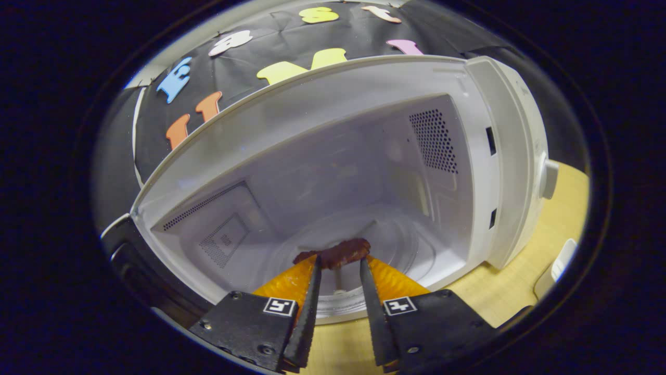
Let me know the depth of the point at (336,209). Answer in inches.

13.5 inches

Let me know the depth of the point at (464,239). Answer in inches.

4.9 inches

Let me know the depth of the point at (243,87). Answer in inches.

17.0 inches

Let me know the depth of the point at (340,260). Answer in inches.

5.4 inches

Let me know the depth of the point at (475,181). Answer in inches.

3.8 inches

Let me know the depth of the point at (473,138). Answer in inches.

3.3 inches

